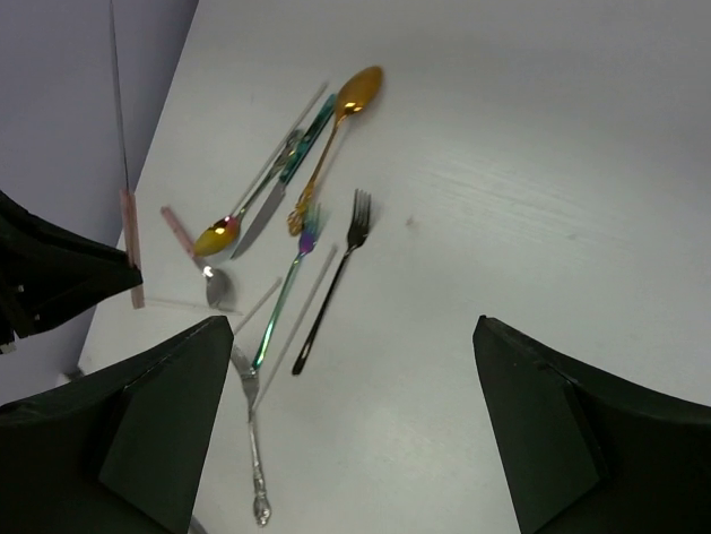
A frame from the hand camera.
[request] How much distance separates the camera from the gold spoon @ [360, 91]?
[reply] 18.2 inches
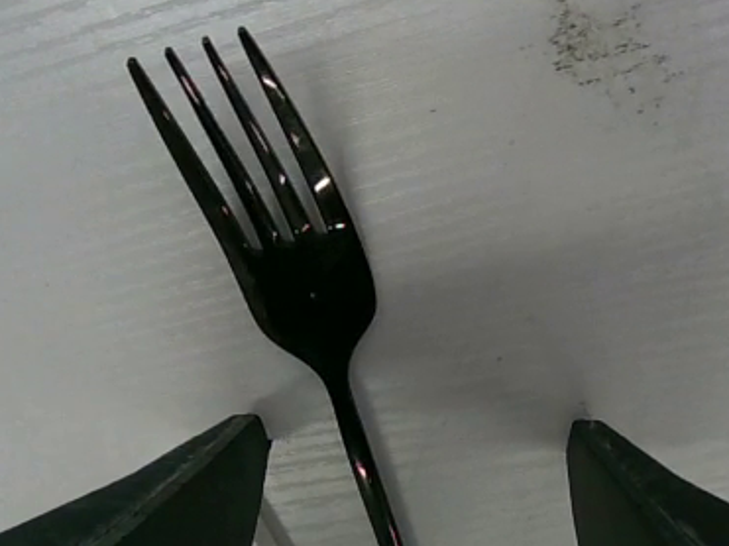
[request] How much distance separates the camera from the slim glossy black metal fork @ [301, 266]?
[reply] 5.4 inches
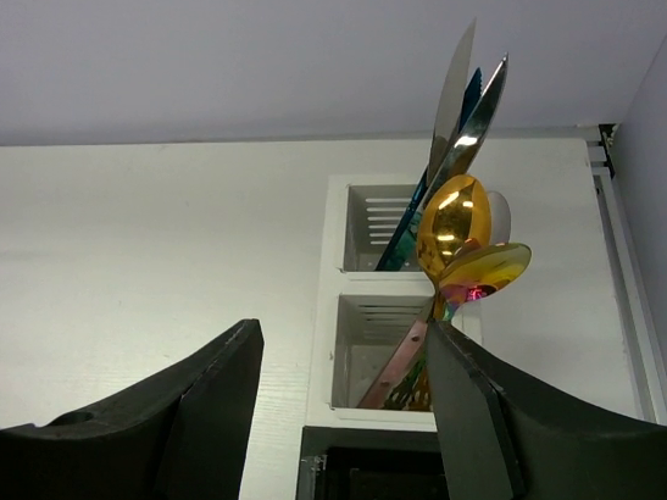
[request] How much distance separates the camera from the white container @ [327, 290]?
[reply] 12.7 inches
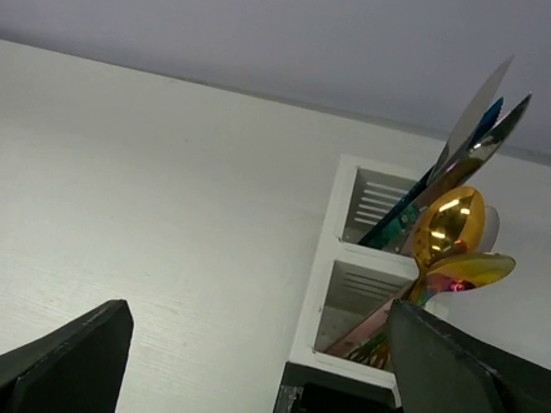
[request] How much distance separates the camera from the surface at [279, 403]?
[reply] 12.8 inches
